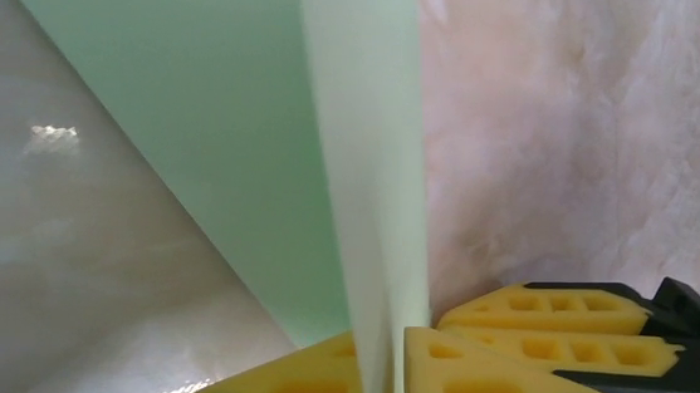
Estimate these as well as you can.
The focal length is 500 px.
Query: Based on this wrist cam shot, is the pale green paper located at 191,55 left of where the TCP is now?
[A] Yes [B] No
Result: [A]
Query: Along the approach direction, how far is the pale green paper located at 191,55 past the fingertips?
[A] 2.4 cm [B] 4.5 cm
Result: [A]
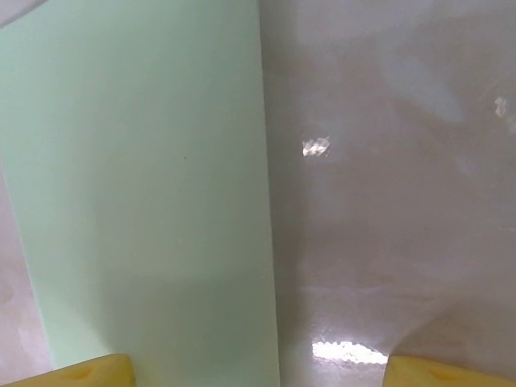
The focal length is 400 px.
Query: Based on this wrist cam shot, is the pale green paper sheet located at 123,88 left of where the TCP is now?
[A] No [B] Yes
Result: [B]
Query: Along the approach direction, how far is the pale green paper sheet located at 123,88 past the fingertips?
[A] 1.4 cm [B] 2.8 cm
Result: [B]
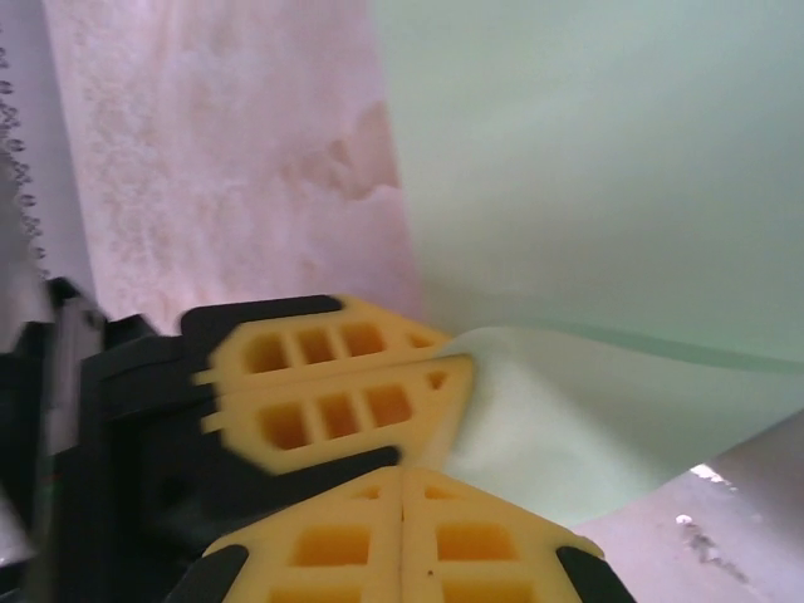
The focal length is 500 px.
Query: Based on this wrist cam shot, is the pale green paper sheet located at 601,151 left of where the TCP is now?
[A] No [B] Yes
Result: [A]
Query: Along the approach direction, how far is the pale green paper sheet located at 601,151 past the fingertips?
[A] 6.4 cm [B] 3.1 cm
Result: [B]
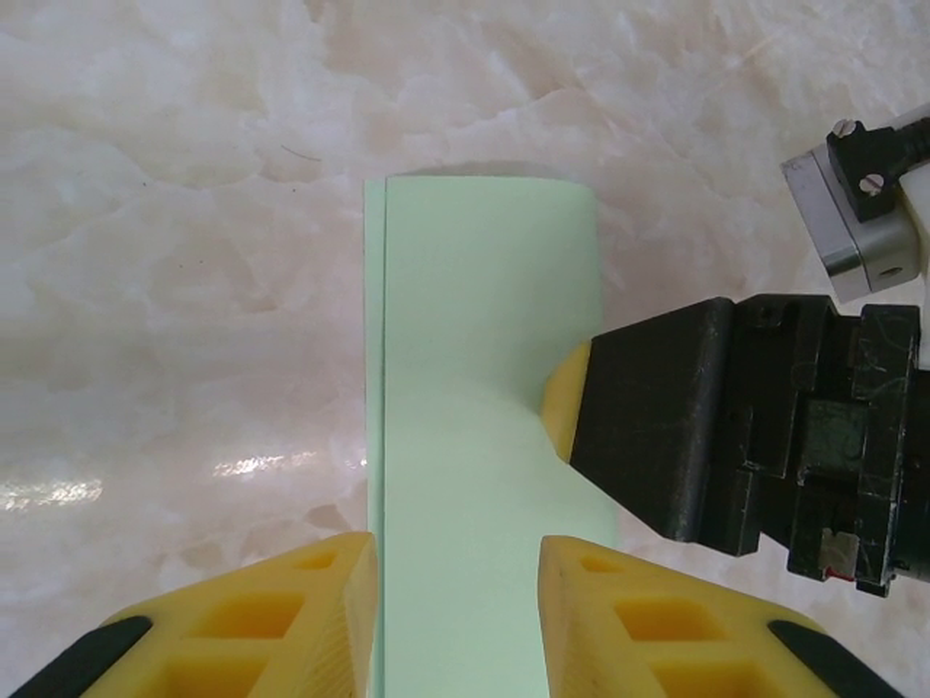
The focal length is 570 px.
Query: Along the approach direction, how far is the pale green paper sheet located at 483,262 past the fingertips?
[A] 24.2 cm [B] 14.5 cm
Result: [B]
